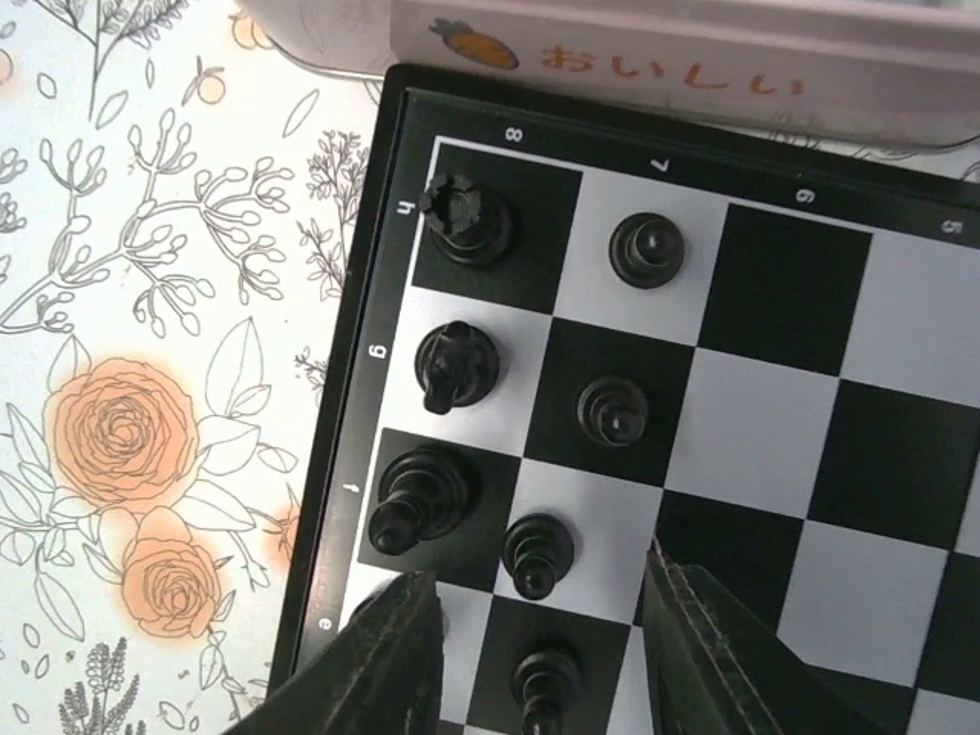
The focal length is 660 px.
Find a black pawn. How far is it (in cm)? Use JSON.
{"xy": [538, 558], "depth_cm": 13.6}
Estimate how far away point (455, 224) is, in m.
0.12
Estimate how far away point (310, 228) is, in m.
0.16
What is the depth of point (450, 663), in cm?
14.9
